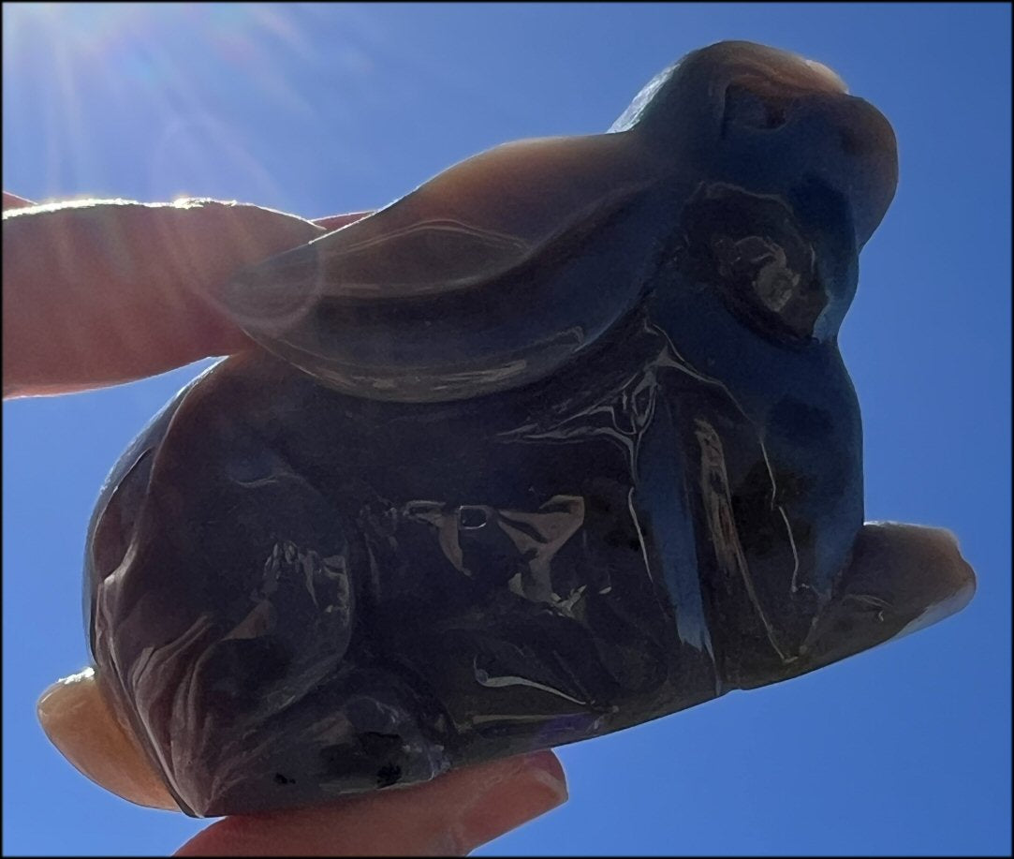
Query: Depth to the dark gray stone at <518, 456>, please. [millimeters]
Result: 128mm
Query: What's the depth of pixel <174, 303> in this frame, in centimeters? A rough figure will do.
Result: 13cm
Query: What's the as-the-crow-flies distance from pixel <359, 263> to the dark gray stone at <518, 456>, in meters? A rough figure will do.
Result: 0.02m
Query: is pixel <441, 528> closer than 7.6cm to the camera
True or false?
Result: false
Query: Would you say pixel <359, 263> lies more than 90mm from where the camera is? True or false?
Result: true
